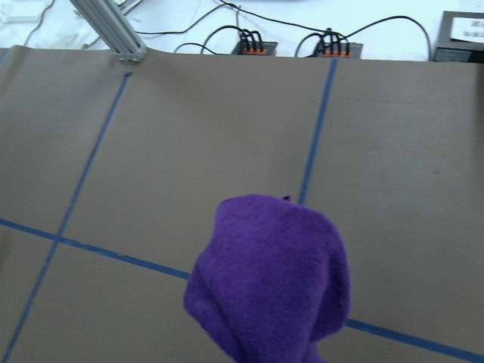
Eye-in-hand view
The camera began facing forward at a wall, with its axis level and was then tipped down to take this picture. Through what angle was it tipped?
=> around 62°
